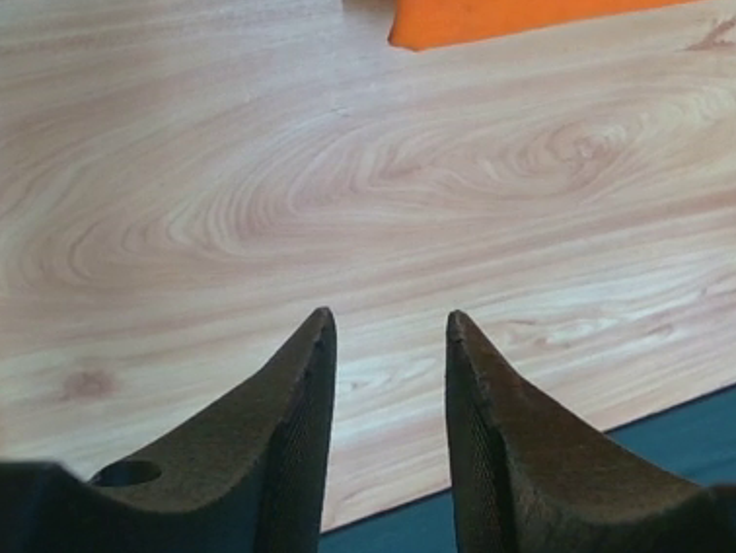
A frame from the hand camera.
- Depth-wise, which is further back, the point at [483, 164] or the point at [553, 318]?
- The point at [553, 318].
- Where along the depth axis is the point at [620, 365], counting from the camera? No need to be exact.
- Approximately 366 mm.
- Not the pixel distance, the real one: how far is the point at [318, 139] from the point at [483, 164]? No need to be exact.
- Approximately 65 mm.
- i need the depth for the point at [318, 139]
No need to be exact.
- Approximately 242 mm.
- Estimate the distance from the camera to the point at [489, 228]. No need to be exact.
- Approximately 289 mm.
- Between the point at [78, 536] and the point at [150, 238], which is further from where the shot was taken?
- The point at [150, 238].
